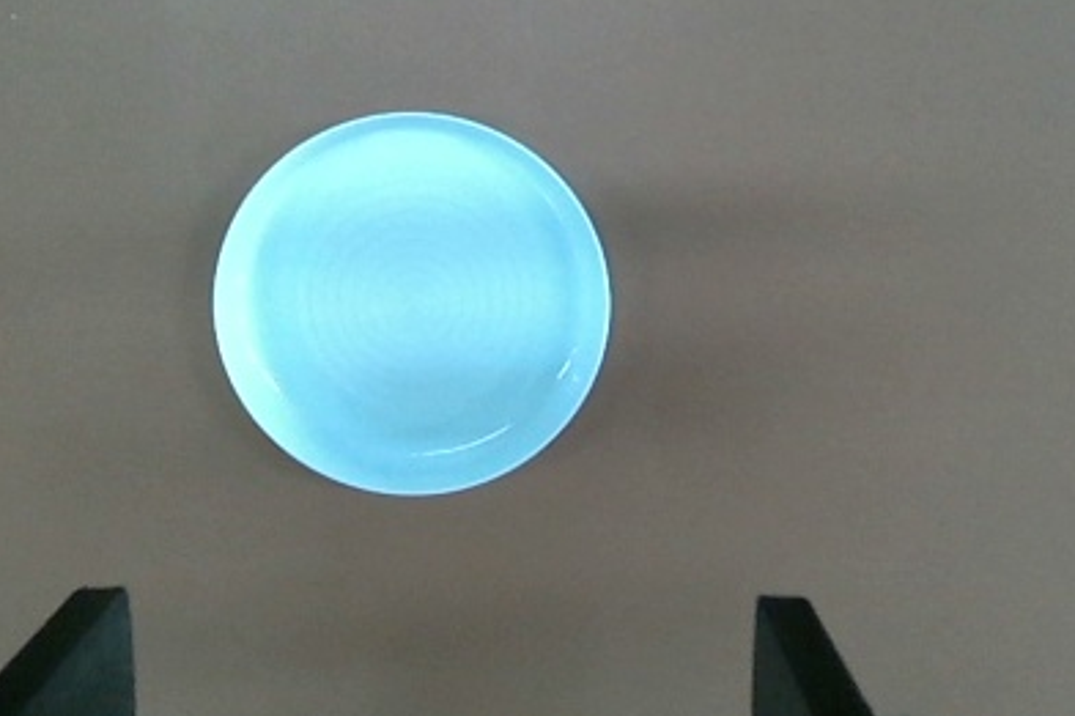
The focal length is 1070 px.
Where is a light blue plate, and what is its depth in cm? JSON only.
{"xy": [409, 300], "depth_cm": 51.0}
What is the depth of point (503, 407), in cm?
52.2
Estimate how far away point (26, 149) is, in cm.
49.0
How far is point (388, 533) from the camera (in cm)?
53.5
